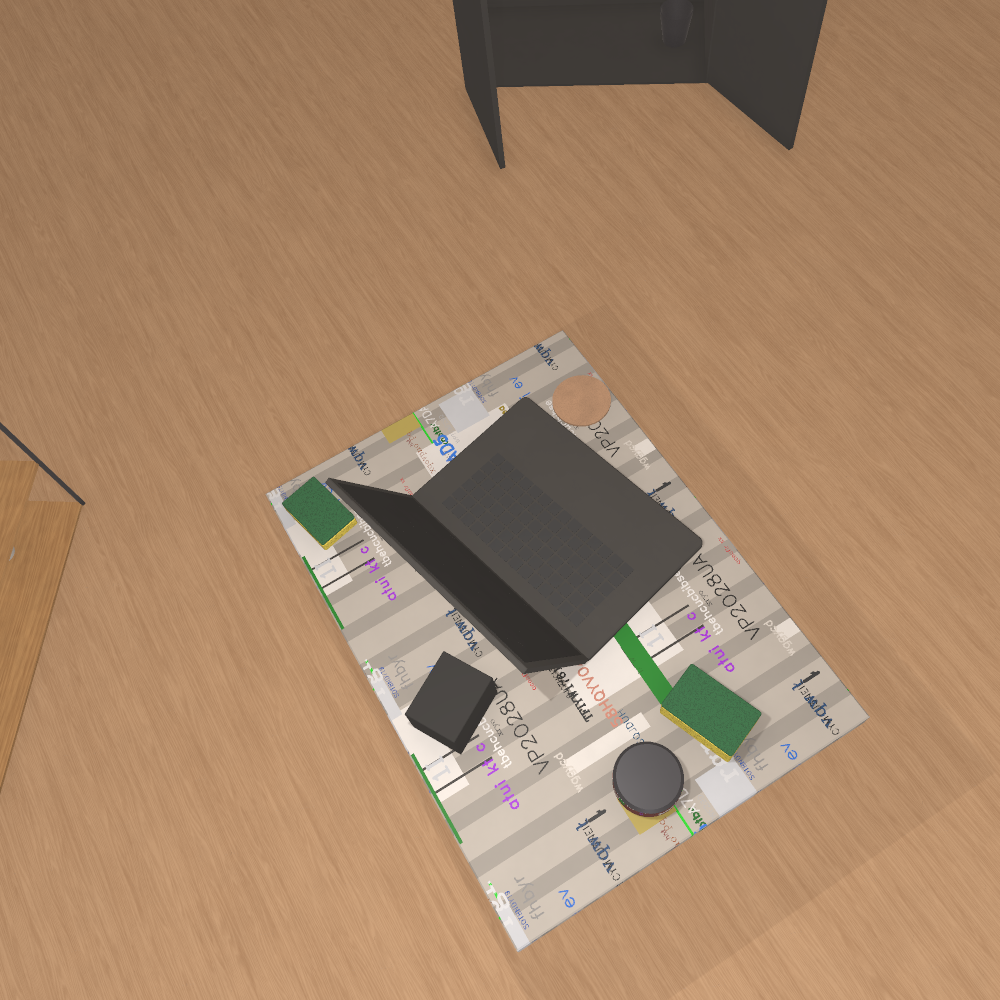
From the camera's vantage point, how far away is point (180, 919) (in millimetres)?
1768

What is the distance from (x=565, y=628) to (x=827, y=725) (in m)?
0.35

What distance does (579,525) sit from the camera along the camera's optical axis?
1.36m

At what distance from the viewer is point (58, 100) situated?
2753 millimetres

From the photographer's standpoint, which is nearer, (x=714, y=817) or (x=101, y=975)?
(x=714, y=817)

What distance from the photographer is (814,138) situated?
244.8 centimetres

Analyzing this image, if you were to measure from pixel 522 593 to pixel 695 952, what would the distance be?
31.13 inches

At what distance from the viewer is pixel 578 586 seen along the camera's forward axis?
1.32 metres

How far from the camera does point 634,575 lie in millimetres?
1319

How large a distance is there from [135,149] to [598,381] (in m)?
1.79

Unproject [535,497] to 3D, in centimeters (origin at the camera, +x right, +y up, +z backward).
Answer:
(5.0, 0.4, -138.2)

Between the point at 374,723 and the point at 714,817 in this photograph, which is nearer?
the point at 714,817

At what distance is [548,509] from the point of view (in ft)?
4.50

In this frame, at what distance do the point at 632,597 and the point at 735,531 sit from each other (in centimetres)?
76.4

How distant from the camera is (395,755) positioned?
6.115 ft

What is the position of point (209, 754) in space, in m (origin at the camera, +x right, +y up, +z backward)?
(-0.559, -0.489, -1.896)

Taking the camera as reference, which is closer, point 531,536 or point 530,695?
point 530,695
